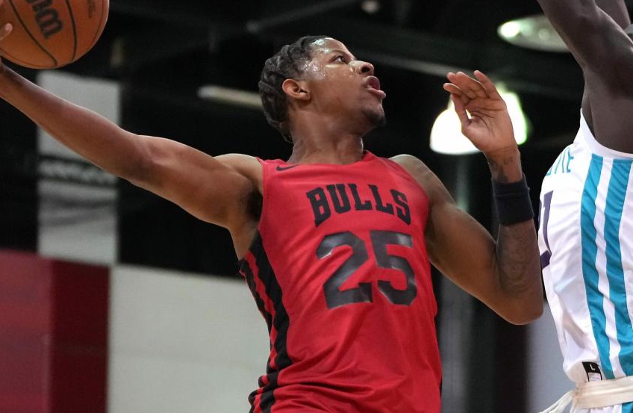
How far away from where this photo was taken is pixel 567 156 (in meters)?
7.41

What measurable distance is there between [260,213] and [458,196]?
1668 centimetres

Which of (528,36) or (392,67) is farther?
(392,67)

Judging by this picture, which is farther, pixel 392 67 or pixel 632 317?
pixel 392 67

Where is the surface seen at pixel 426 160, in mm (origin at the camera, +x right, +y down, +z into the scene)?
(1069, -442, 25472)

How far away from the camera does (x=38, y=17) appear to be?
7.15 m

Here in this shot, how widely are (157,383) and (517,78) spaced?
4.27m

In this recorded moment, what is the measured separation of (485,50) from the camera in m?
21.8

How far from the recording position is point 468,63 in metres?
21.9

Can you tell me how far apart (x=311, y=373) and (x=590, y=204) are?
888 millimetres

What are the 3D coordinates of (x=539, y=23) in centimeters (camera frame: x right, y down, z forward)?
(167, -137, 1960)

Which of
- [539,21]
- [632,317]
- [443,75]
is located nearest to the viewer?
[632,317]

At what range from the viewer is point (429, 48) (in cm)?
2160

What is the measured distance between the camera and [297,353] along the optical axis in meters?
7.23

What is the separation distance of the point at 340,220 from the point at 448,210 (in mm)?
573

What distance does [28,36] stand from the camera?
7118mm

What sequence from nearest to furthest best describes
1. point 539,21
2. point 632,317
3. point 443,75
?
1. point 632,317
2. point 539,21
3. point 443,75

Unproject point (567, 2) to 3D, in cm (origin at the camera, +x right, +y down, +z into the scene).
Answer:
(67, -54, 694)

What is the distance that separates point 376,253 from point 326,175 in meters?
0.40

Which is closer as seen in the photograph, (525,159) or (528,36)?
(528,36)

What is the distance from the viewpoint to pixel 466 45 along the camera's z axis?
856 inches

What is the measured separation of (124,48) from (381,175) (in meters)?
15.3

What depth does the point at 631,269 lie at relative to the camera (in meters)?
7.02
